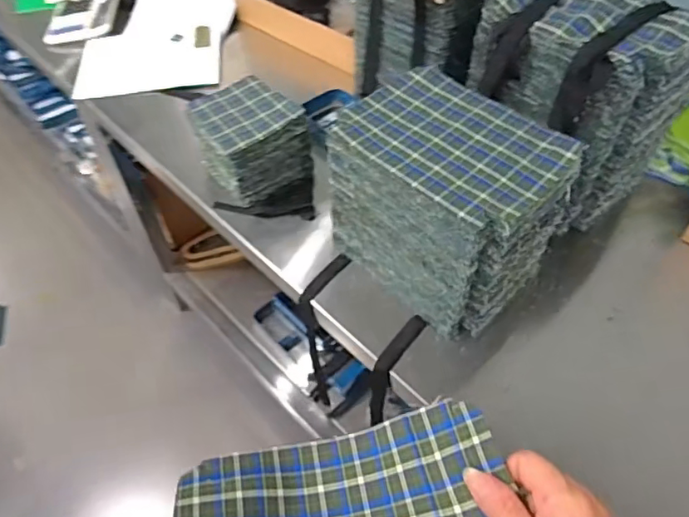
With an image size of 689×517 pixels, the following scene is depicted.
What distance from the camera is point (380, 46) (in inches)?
38.62

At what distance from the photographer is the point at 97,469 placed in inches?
61.90

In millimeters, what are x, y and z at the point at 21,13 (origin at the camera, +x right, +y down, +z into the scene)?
(-805, -607, 1314)

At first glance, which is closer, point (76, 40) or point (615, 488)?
point (615, 488)

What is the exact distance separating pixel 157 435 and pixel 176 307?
0.406 m

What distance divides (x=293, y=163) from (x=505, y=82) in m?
0.340

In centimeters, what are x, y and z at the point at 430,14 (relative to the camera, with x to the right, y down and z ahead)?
(12.9, -37.8, 86.5)

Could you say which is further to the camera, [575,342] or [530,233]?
[575,342]

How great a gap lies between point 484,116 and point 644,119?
0.199 m

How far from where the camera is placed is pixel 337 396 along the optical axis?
51.84 inches

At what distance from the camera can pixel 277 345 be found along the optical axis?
144.7cm

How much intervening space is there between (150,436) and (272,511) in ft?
4.671

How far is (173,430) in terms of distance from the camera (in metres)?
1.715

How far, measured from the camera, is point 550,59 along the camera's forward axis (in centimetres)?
73.1

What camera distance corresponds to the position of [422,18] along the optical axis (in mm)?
880

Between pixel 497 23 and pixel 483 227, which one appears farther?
pixel 497 23

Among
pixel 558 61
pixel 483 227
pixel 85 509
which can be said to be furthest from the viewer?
pixel 85 509

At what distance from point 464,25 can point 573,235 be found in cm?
36.9

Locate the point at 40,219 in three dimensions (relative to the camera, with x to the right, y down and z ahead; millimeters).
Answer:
(-1232, -156, 2148)

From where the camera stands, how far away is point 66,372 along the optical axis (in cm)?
163.8

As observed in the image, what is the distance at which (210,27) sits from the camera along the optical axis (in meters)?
1.215

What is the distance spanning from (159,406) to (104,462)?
8.66 inches

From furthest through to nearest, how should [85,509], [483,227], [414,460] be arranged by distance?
[85,509] > [483,227] > [414,460]
